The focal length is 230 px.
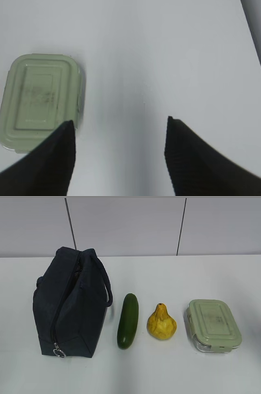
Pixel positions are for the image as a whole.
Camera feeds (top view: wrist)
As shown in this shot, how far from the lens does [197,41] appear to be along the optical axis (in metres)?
0.44

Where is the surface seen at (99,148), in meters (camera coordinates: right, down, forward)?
(-0.048, 0.079, 0.361)

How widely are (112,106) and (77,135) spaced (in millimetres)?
74

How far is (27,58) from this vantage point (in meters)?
0.33

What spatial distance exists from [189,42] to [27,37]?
0.30m

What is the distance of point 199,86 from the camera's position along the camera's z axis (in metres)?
0.41

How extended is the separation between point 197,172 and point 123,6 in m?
0.43

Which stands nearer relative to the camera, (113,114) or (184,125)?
(184,125)

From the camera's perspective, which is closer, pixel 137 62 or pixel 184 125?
pixel 184 125

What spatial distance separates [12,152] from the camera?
1.137 ft

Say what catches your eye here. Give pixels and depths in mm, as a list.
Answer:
- lunch box (41, 102): 314 mm

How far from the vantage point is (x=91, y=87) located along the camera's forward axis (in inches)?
15.41

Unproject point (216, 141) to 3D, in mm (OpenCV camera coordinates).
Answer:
(139, 70, 382)

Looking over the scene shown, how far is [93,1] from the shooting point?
0.45 meters

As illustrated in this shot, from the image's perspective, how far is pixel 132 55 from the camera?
16.47 inches

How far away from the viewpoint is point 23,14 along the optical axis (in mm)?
423

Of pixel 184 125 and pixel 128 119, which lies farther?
pixel 128 119

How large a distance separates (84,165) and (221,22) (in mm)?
372
